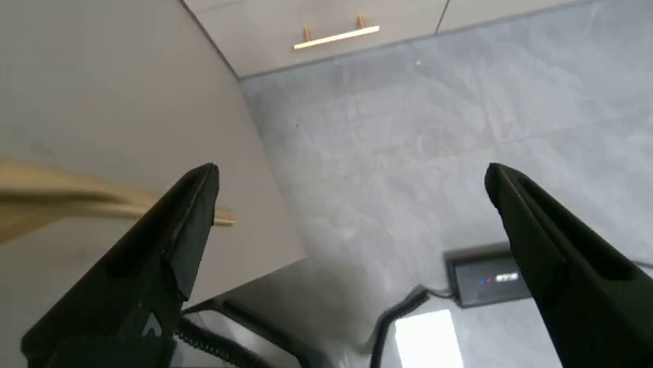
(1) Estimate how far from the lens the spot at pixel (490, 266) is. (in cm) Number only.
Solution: 73
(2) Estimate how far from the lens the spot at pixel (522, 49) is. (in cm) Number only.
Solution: 82
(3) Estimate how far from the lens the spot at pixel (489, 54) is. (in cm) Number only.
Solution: 81
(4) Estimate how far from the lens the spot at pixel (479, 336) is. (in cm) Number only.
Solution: 72
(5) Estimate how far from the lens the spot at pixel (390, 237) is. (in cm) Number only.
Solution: 76
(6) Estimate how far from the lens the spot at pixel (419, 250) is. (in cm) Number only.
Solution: 75
